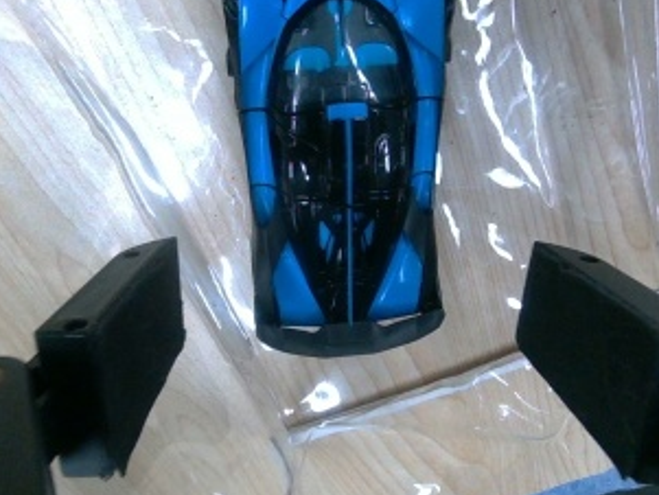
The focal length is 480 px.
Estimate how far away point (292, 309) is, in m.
0.172
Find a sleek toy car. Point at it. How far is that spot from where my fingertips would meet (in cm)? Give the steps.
Where the fingertips would meet: pixel (341, 274), depth ≈ 11.2 cm
Sleek toy car: pixel (338, 55), depth ≈ 14.1 cm
Forward = object depth - fingertip depth = 14.1 - 11.2 = 2.9 cm
Right of the fingertips ≈ 0.1 cm
Down from the fingertips ≈ -6.3 cm
Straight-line distance = sqrt(forward^2 + right^2 + down^2) = sqrt(2.9^2 + 0.1^2 + (-6.3)^2) = 6.9 cm
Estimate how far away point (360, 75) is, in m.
0.143
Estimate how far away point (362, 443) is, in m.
0.248
